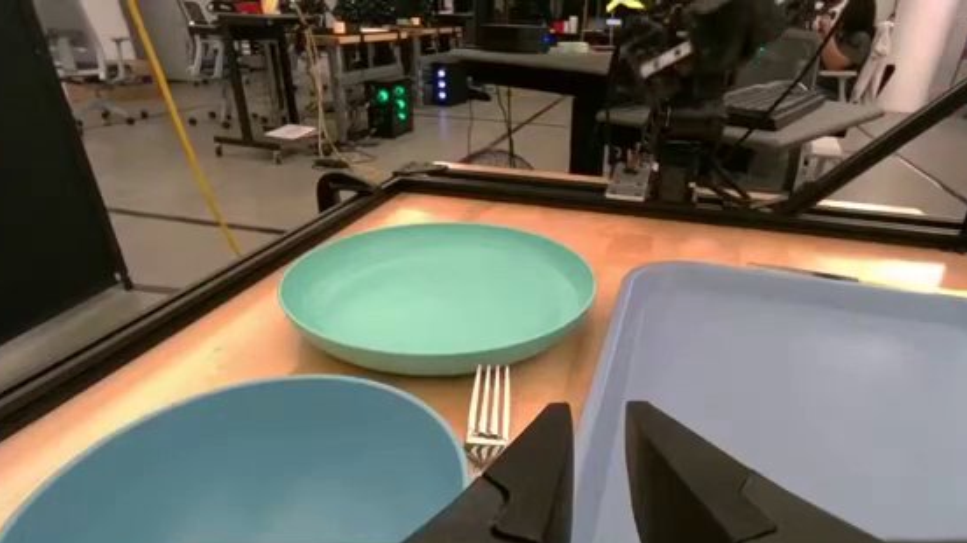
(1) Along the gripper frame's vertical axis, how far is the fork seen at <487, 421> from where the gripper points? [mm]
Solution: It's 129 millimeters down.
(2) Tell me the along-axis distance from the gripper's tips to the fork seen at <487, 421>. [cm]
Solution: Estimated 22.4 centimeters.
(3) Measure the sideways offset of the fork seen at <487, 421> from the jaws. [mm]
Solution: About 45 millimeters to the left, I think.
